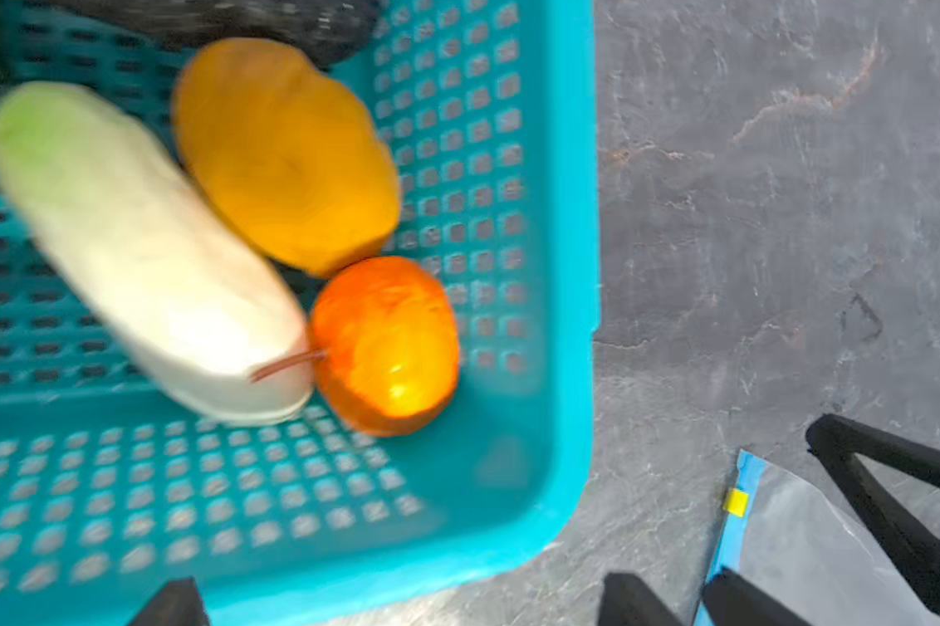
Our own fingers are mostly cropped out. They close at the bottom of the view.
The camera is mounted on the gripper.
- range to the yellow mango at x=284, y=154 from gripper tips: 13.0 centimetres
